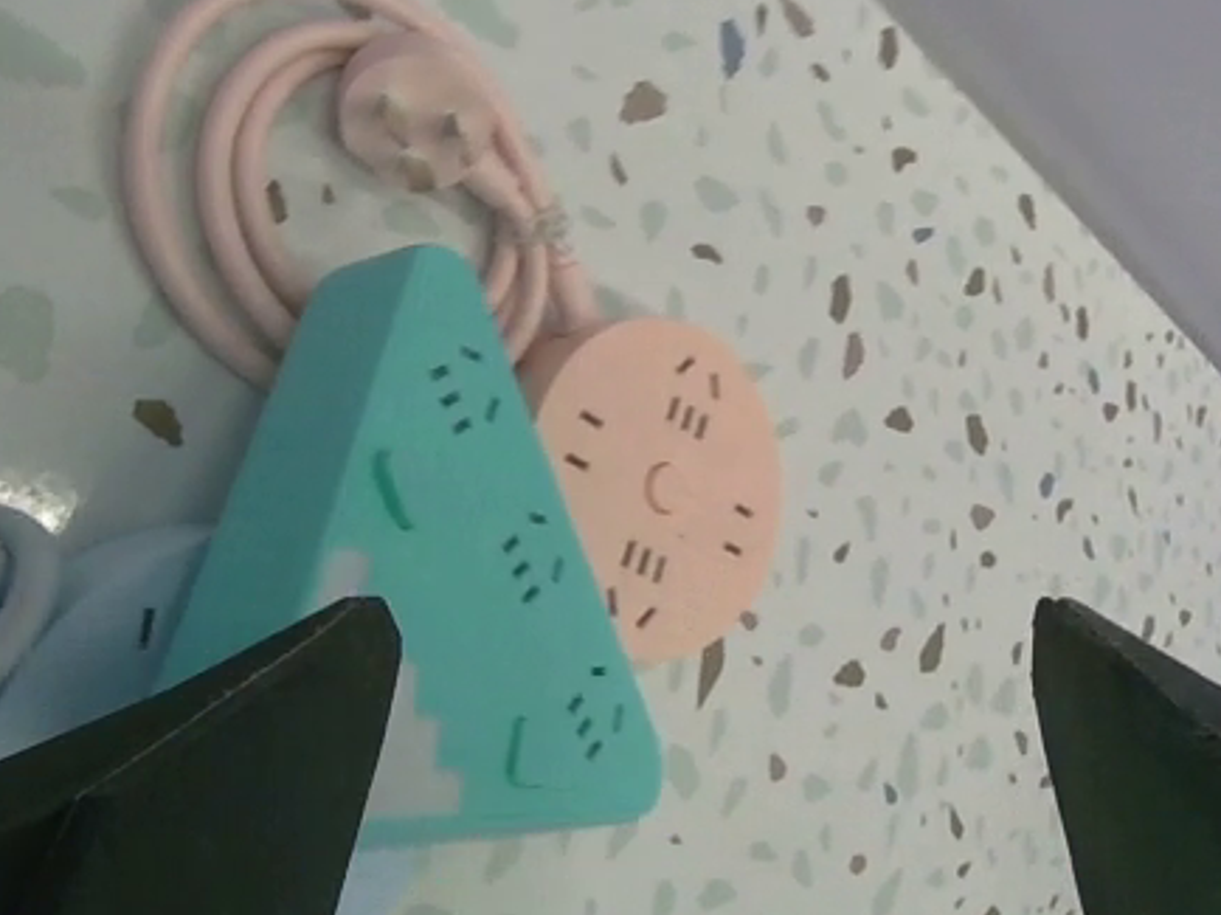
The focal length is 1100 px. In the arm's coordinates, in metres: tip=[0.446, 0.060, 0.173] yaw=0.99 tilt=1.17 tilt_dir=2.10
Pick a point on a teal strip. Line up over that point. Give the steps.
Teal strip: pixel (457, 556)
Going straight down, the gripper lands at: (235, 599)
Gap right in the image ≈ 0.021 m
Gap up in the image ≈ 0.010 m
Image right, in the arm's axes = (cos(yaw), sin(yaw)) = (cos(0.99), sin(0.99)) = (0.549, 0.836)
Image up, in the arm's axes = (-sin(yaw), cos(yaw)) = (-0.836, 0.549)
Move = gap right · image right + gap up · image up = 0.021 · (0.549, 0.836) + 0.010 · (-0.836, 0.549) = (0.003, 0.023) m
Target = tip + move = (0.446, 0.060) + (0.003, 0.023) = (0.449, 0.083) m
Length of the move = √(0.003² + 0.023²) = 0.023 m
Lined up before moving (within 0.02 m)? 0.023 ≥ 0.02, so no
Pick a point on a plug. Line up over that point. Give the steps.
Plug: pixel (412, 97)
Going straight down, the gripper lands at: (235, 599)
Gap right in the image ≈ 0.021 m
Gap up in the image ≈ 0.120 m
Image right, in the arm's axes = (cos(yaw), sin(yaw)) = (cos(0.99), sin(0.99)) = (0.549, 0.836)
Image up, in the arm's axes = (-sin(yaw), cos(yaw)) = (-0.836, 0.549)
Move = gap right · image right + gap up · image up = 0.021 · (0.549, 0.836) + 0.120 · (-0.836, 0.549) = (-0.089, 0.083) m
Target = tip + move = (0.446, 0.060) + (-0.089, 0.083) = (0.357, 0.143) m
Length of the move = √((-0.089)² + 0.083²) = 0.122 m
Lined up before moving (within 0.02 m)? 0.122 ≥ 0.02, so no
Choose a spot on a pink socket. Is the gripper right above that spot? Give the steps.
Pink socket: pixel (662, 485)
Going straight down, the gripper lands at: (235, 599)
Gap right in the image ≈ 0.106 m
Gap up in the image ≈ 0.033 m
Image right, in the arm's axes = (cos(yaw), sin(yaw)) = (cos(0.99), sin(0.99)) = (0.549, 0.836)
Image up, in the arm's axes = (-sin(yaw), cos(yaw)) = (-0.836, 0.549)
Move = gap right · image right + gap up · image up = 0.106 · (0.549, 0.836) + 0.033 · (-0.836, 0.549) = (0.031, 0.107) m
Target = tip + move = (0.446, 0.060) + (0.031, 0.107) = (0.477, 0.167) m
Length of the move = √(0.031² + 0.107²) = 0.111 m
Lined up (within 0.02 m)? 0.111 ≥ 0.02, so no
